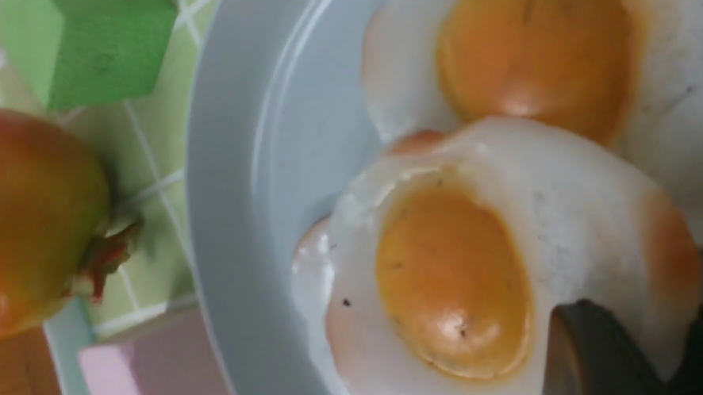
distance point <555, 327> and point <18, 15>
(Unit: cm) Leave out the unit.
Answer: 17.1
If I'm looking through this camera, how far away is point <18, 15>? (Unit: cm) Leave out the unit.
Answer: 20.3
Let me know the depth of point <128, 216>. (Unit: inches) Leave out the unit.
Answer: 10.3
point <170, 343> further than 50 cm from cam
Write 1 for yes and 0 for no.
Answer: 0
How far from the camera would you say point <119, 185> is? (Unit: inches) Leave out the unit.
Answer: 10.3
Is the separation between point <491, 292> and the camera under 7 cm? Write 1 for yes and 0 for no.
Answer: 0
